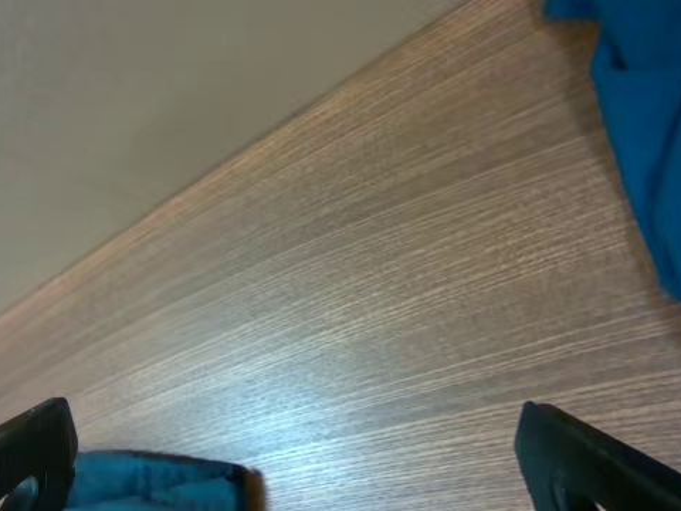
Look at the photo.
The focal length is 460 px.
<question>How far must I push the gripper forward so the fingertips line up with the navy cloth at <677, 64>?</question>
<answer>6.0in</answer>
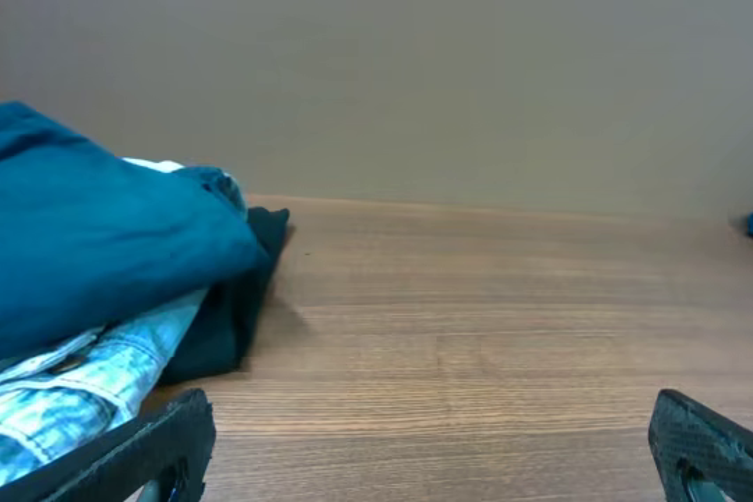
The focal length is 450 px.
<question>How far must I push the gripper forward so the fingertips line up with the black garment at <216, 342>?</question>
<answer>7.2in</answer>
